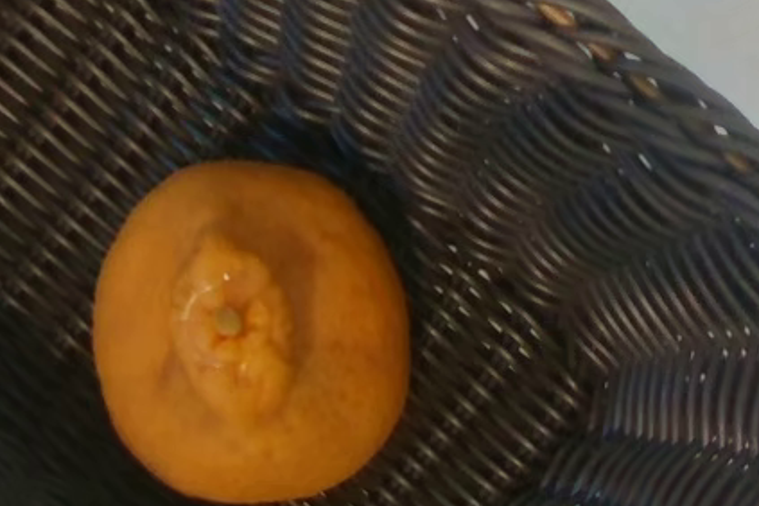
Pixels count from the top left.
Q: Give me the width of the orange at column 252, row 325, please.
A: approx. 9.5 cm
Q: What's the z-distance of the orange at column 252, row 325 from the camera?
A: approx. 24.1 cm
